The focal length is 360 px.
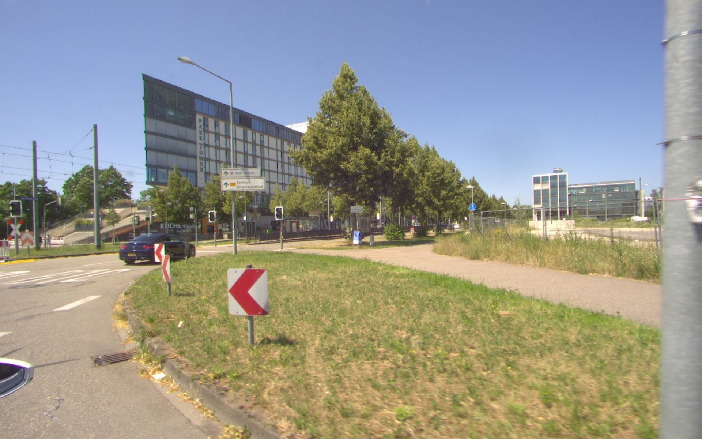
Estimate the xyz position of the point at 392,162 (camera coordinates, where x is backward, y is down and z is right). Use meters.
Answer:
(-31.91, -5.43, 3.68)

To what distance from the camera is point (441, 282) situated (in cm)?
837

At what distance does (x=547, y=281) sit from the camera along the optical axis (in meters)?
9.11

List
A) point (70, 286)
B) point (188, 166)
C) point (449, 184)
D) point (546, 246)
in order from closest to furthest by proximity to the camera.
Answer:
point (70, 286), point (546, 246), point (449, 184), point (188, 166)

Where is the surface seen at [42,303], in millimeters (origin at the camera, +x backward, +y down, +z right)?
(-7351, 1511, -6336)

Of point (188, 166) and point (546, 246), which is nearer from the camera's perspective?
point (546, 246)

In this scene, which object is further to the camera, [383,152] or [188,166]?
[188,166]

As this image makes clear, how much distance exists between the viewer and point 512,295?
6.85 meters

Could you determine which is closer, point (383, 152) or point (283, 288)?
point (283, 288)

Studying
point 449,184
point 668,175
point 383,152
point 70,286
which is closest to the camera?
point 668,175

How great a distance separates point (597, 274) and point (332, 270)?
761 cm

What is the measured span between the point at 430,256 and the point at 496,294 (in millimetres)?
10188

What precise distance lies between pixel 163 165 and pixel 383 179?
55508 mm

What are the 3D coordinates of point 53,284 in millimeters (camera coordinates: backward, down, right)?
(-9999, 1564, -8306)

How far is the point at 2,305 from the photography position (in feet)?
23.4

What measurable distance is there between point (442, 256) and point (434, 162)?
32.7 metres

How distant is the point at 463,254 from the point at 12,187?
3559 inches

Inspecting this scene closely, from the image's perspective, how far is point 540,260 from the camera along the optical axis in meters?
11.5

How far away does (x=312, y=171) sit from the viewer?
27.4 metres

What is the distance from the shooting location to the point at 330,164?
29.9 meters

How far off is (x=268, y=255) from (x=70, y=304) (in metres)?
12.8

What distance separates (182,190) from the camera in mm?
54672

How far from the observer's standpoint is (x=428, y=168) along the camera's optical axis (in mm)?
47259
